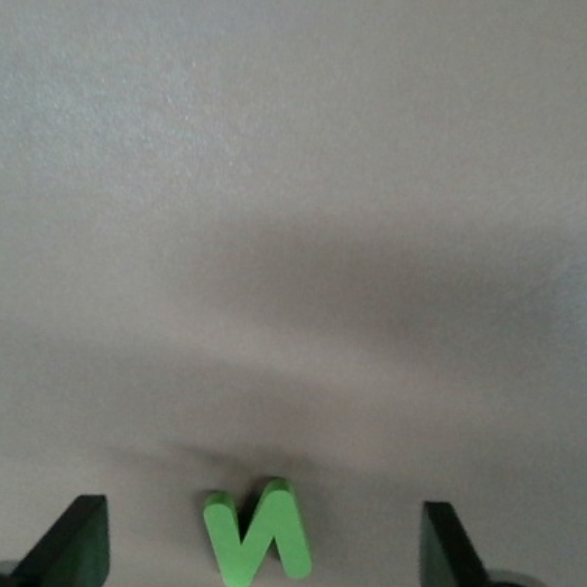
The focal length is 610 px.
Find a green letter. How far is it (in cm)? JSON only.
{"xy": [240, 556], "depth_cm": 19.8}
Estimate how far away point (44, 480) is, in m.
0.200
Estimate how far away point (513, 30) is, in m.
0.176
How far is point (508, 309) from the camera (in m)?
0.189
